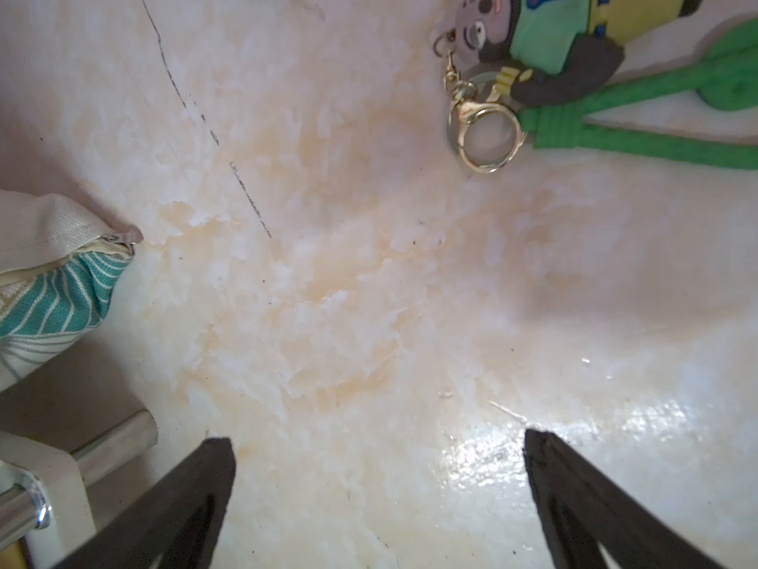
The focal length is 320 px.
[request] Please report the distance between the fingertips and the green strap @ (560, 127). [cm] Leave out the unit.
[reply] 11.7
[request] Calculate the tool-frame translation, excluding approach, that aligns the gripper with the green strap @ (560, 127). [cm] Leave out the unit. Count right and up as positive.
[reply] (6.1, 8.3)
